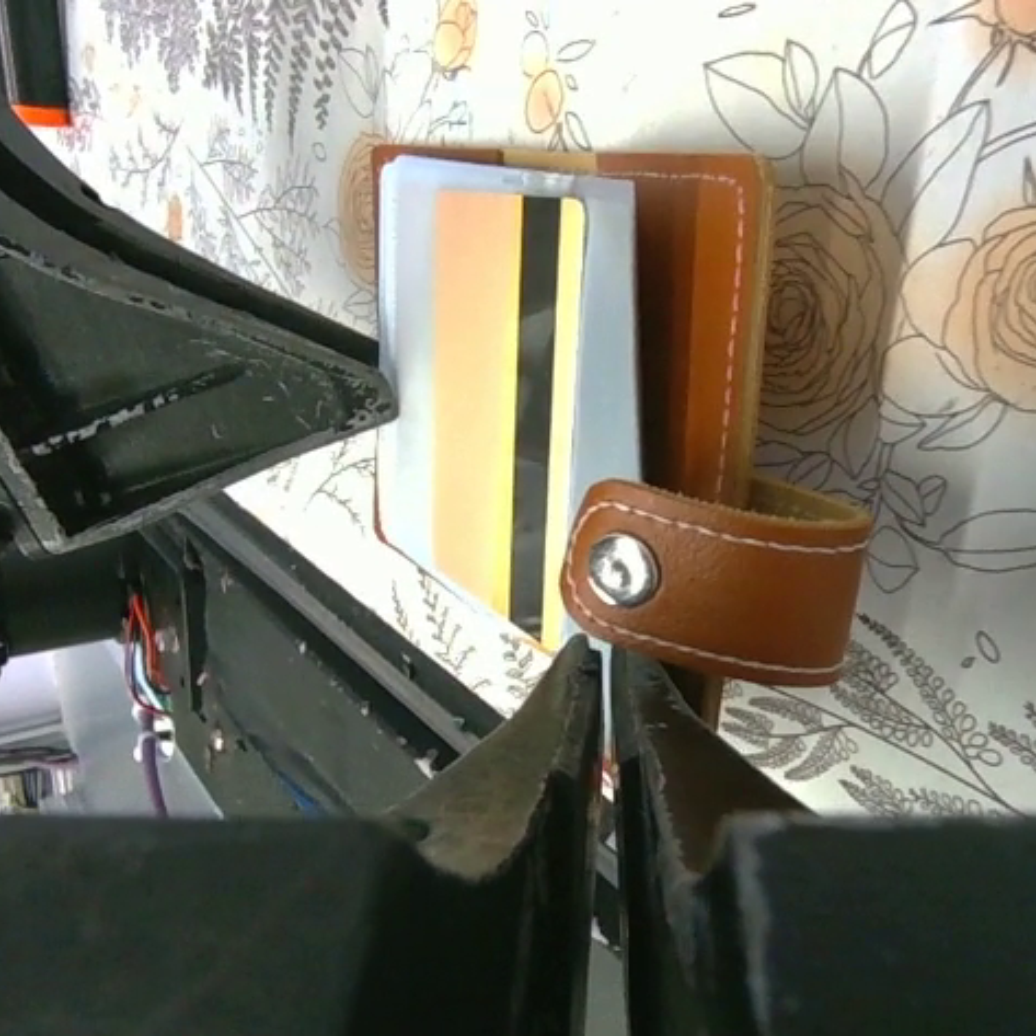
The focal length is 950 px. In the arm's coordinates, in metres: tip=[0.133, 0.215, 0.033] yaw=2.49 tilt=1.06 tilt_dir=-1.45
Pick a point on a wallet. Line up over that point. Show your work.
Wallet: pixel (715, 557)
Going straight down, the gripper lands at: (737, 618)
Error right in the picture ~ 0.032 m, ignoring height (the point only appears left of the landing spot because of the viewpoint)
Error up in the picture ~ 0.022 m
Picture right, in the arm's axes = (cos(yaw), sin(yaw)) = (cos(2.49), sin(2.49)) = (-0.795, 0.606)
Picture up, in the arm's axes = (-sin(yaw), cos(yaw)) = (-0.606, -0.795)
Move = error right * picture right + error up * picture up = 0.032 * (-0.795, 0.606) + 0.022 * (-0.606, -0.795) = (-0.039, 0.002) m
Goal = tip + move = (0.133, 0.215) + (-0.039, 0.002) = (0.094, 0.217) m
Length of the move = sqrt((-0.039)**2 + 0.002**2) = 0.039 m
Already lined up (within 0.02 m)? 0.039 >= 0.02, so no
